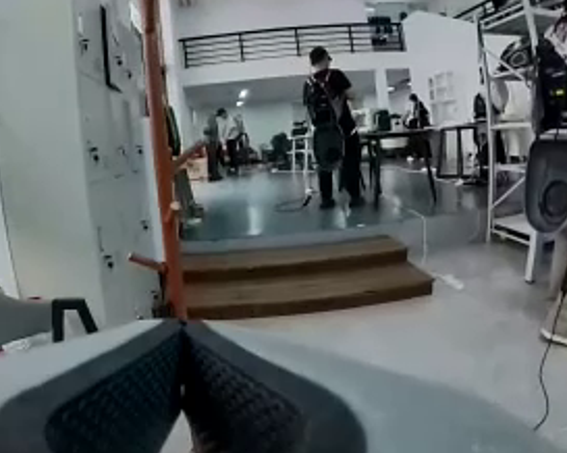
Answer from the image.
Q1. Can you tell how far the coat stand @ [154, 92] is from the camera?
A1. The camera is 523 millimeters from the coat stand @ [154, 92].

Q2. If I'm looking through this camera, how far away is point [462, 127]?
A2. Point [462, 127] sits about 3935 millimeters away.

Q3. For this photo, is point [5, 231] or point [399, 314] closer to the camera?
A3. Point [5, 231] is the nearer one.

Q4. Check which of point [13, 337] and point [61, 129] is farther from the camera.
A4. I think point [61, 129].

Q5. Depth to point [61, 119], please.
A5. Somewhere near 908 millimeters.

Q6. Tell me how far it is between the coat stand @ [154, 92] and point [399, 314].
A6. Somewhere around 1863 millimeters.

